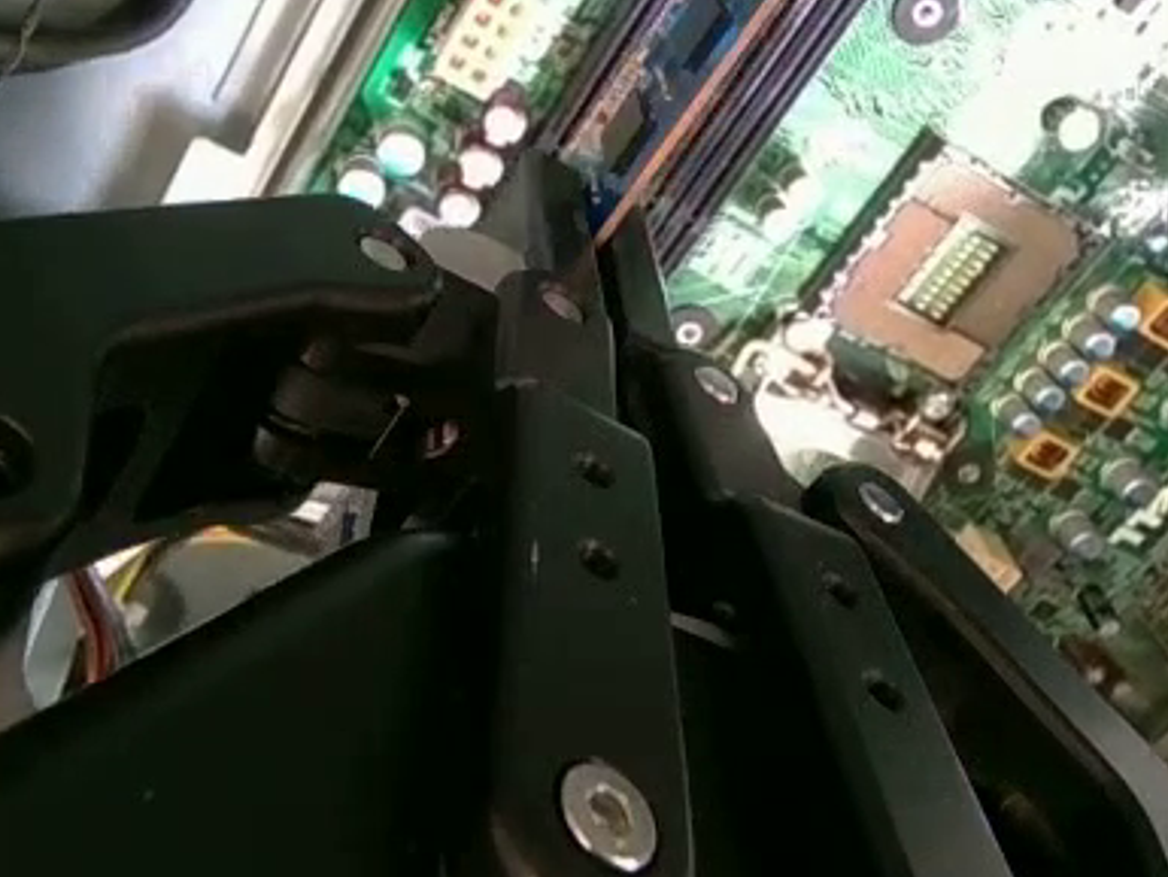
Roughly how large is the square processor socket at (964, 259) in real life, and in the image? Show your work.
True span ≈ 3.9 cm
Opposite edges: (894, 353), (1015, 193)
Apparent span = √((1015 - 894)² + (353 - 193)²) = 201 px
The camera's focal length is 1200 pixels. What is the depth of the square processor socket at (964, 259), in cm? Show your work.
Depth = focal length · true span / apparent span = 1200 · 3.9 / 201 = 23.3 cm
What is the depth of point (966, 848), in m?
0.071
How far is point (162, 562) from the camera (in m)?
0.274
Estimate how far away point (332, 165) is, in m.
0.218
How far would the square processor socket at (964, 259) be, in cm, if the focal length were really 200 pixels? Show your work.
Depth = focal length · true span / apparent span = 200 · 3.9 / 201 = 3.9 cm
